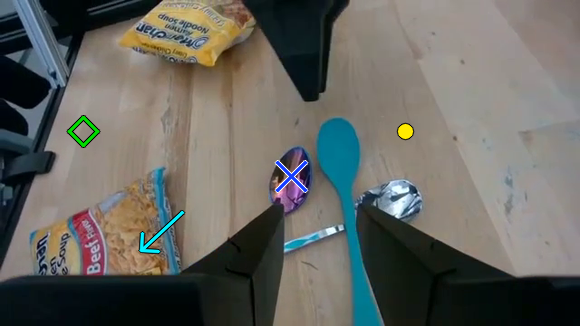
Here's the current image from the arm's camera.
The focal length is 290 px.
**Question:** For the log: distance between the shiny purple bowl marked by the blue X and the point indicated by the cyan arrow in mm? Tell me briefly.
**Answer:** About 123 millimetres.

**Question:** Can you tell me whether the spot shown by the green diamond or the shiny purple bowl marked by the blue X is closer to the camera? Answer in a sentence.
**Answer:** The shiny purple bowl marked by the blue X is closer.

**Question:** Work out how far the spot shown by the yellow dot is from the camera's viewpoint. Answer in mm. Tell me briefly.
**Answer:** 248 millimetres or so.

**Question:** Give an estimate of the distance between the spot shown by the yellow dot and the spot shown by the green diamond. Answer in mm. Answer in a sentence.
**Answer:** My estimate is 349 millimetres.

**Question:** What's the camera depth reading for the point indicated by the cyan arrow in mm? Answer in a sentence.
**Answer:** It's about 210 millimetres away.

